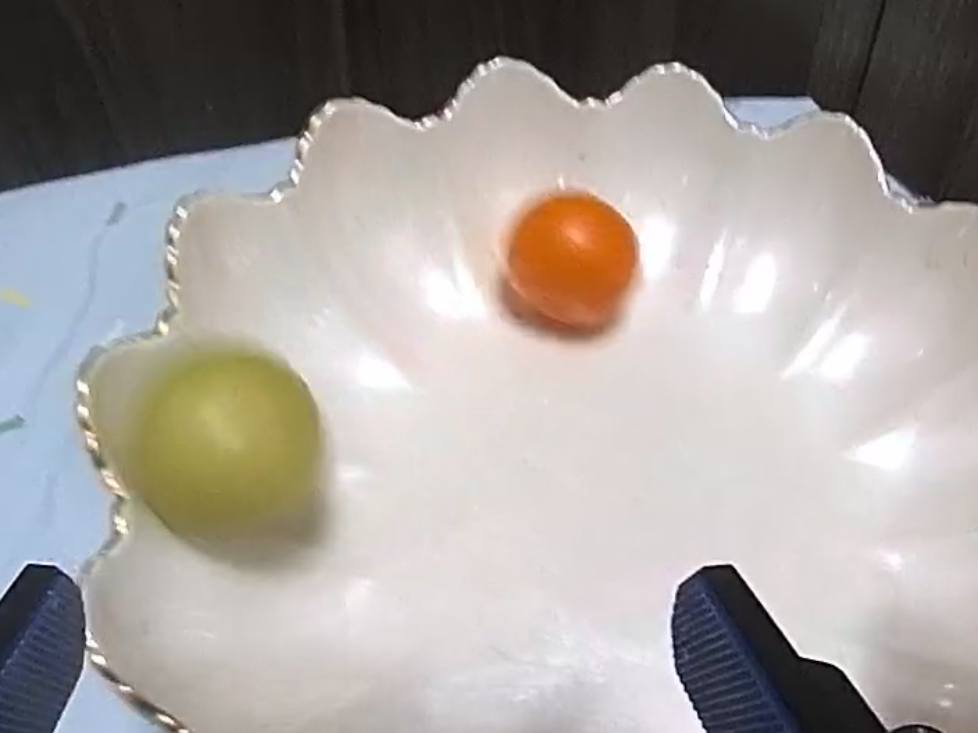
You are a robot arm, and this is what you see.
Q: How far off is the green round fruit at x=229, y=451 from whoever took this picture? Roughly is fine.
A: 192 mm
Q: Would a ruler show the green round fruit at x=229, y=451 as wider than 100 mm? (Y/N)
A: N
